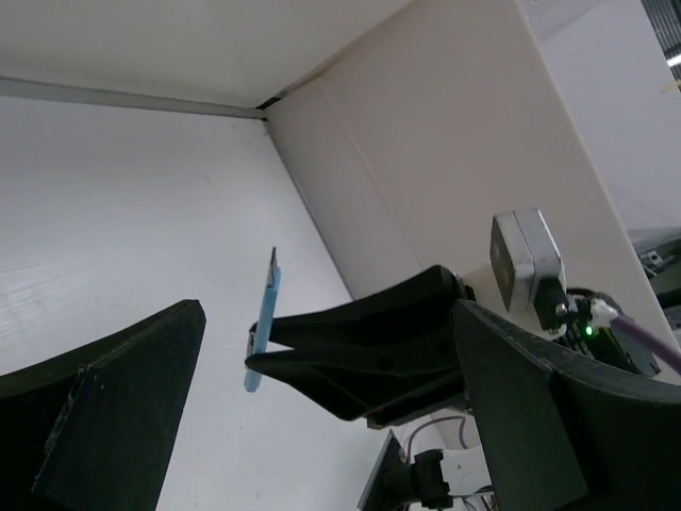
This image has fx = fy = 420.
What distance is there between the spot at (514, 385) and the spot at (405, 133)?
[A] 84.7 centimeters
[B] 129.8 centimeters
[A] 84.7 centimeters

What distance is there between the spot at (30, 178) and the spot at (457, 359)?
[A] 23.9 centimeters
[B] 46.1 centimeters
[B] 46.1 centimeters

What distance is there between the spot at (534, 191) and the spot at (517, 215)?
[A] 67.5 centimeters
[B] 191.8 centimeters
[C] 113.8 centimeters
[A] 67.5 centimeters

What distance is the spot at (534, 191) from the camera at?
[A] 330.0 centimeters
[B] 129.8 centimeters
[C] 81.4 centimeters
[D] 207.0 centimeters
[C] 81.4 centimeters

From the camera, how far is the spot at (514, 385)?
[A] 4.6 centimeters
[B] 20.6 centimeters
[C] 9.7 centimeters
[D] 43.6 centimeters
[C] 9.7 centimeters

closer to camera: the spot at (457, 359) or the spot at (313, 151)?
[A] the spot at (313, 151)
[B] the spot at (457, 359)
[B] the spot at (457, 359)

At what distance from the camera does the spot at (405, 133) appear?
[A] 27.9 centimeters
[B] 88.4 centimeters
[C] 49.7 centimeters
[B] 88.4 centimeters

